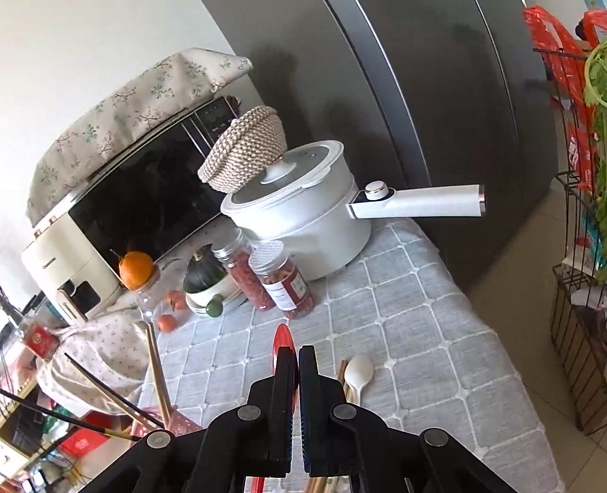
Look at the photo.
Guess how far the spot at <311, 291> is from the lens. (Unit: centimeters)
49.0 cm
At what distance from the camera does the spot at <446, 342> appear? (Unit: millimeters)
304 mm
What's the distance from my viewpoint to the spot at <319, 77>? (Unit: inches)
22.2 in
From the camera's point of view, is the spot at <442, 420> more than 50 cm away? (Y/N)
N
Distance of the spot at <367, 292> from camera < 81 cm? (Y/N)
Y
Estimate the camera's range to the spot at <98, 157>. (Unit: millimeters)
487 mm
